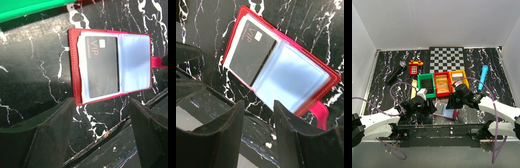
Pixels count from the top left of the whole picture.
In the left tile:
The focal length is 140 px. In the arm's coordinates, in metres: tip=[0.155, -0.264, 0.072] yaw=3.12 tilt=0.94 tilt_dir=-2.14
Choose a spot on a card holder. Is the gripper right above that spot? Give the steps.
Card holder: at (133, 67)
Where the gripper would land: (81, 95)
Error right in the image ≈ 0.097 m
Error up in the image ≈ 0.040 m
Image right, in the arm's axes = (cos(yaw), sin(yaw)) = (cos(3.12), sin(3.12)) = (-1.000, 0.022)
Image up, in the arm's axes = (-sin(yaw), cos(yaw)) = (-0.022, -1.000)
Move = error right × image right + error up × image up = 0.097 × (-1.000, 0.022) + 0.040 × (-0.022, -1.000) = (-0.098, -0.038) m
New position = tip + move = (0.155, -0.264) + (-0.098, -0.038) = (0.057, -0.302) m
Distance to move = √((-0.098)² + (-0.038)²) = 0.105 m
Lined up (within 0.02 m)? 0.105 ≥ 0.02, so no
